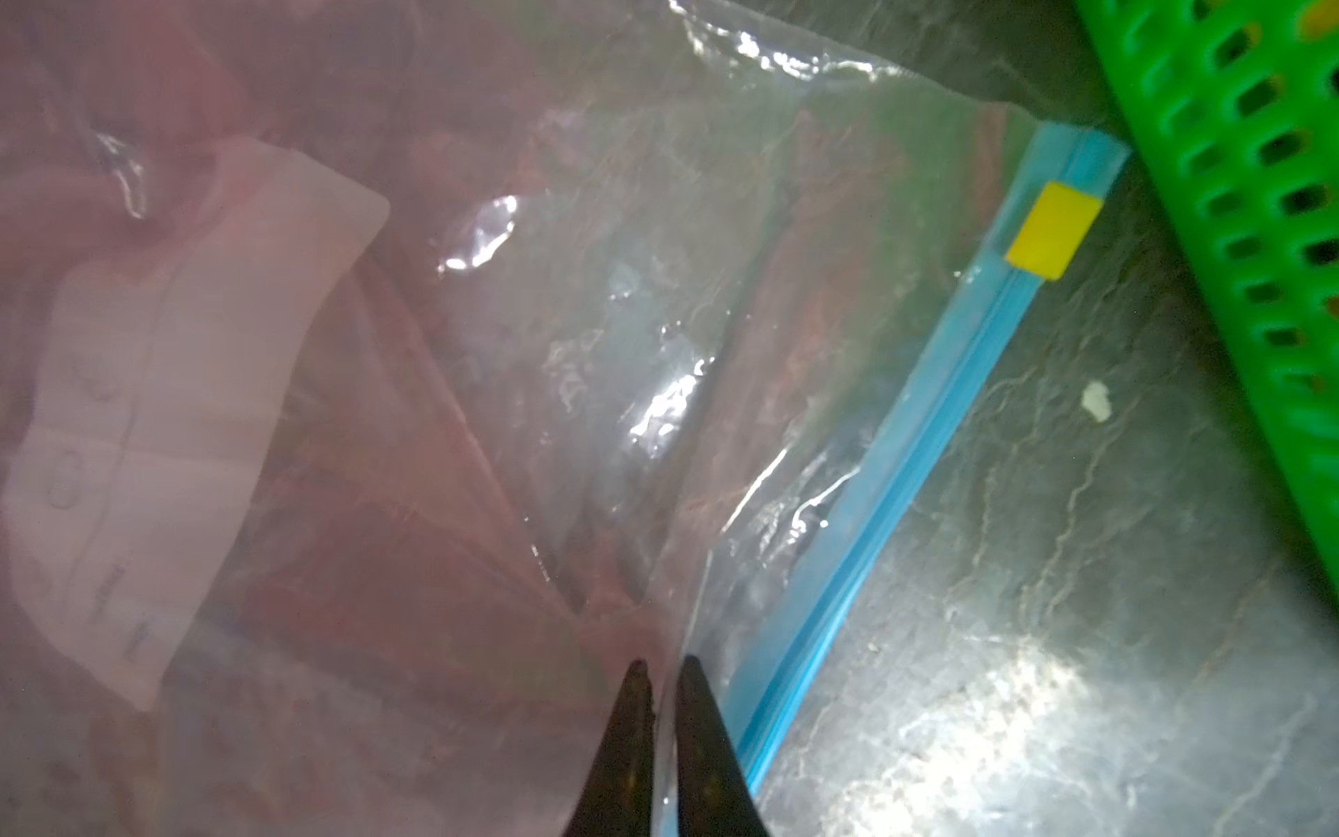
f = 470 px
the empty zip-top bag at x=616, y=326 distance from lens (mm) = 108
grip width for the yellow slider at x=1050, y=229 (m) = 0.011
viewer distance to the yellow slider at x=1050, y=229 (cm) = 9.5
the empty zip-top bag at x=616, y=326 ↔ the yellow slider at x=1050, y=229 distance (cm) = 9.2
